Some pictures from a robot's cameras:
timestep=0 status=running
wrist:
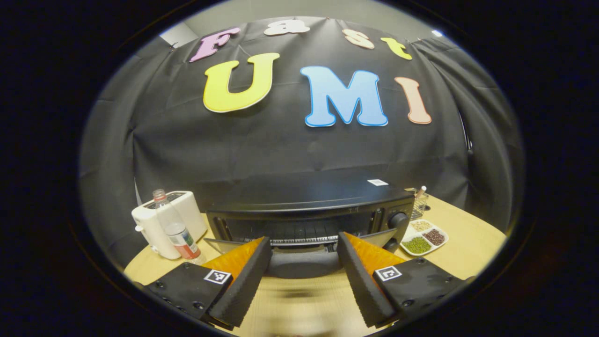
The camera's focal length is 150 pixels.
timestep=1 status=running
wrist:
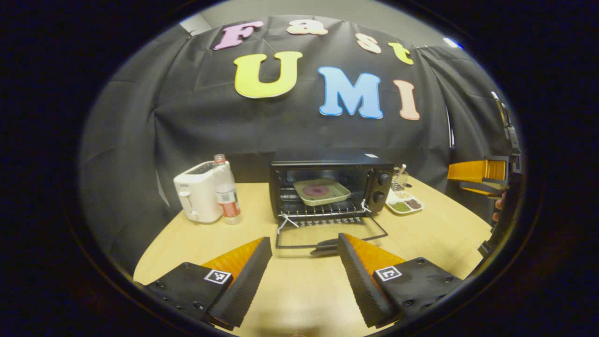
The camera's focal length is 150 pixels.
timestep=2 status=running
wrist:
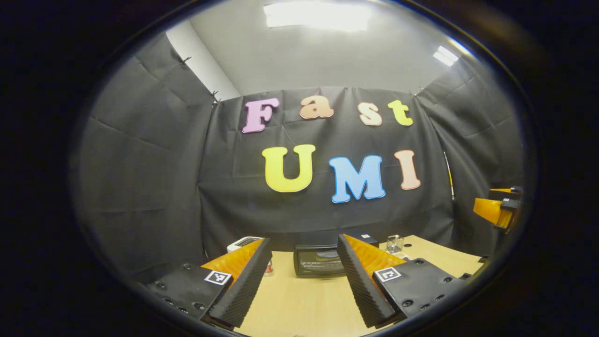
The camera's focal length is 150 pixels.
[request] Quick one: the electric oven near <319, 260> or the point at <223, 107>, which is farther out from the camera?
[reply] point at <223, 107>
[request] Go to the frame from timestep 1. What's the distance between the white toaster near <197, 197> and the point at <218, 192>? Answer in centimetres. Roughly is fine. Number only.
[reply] 8
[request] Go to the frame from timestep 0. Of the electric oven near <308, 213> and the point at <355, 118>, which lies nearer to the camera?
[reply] electric oven near <308, 213>
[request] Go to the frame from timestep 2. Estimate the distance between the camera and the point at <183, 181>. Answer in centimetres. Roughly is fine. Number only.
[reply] 78
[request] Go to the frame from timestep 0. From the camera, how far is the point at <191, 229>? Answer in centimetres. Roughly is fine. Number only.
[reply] 33
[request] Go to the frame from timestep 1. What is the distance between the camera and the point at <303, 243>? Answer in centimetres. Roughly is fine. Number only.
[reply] 35
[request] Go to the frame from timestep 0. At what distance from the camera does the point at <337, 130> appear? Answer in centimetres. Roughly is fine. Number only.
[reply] 53
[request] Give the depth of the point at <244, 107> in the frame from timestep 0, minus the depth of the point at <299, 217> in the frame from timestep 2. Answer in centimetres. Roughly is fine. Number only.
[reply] -39
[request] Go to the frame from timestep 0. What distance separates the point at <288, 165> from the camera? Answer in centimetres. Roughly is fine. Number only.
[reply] 55
